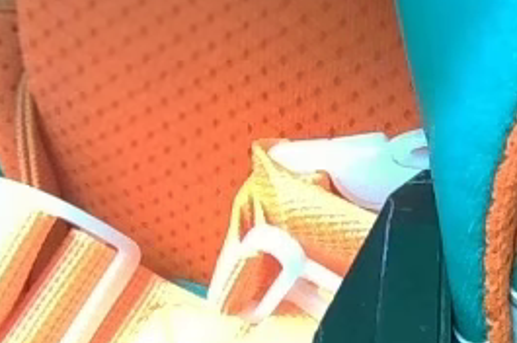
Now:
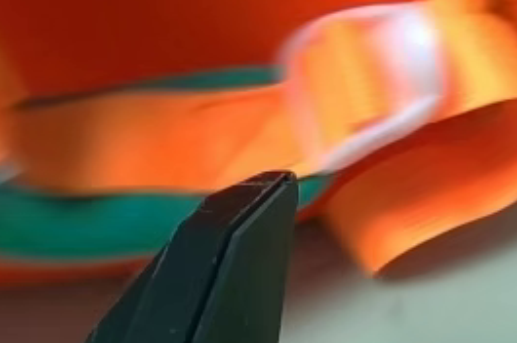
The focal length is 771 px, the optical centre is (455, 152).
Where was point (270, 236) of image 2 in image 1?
on the gripper
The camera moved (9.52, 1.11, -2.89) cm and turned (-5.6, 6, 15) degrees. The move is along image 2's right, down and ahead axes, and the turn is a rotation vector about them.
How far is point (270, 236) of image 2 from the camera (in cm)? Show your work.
In image 1: it moves with the camera, so can't triangulate
Depth by eye: about 10.9 cm
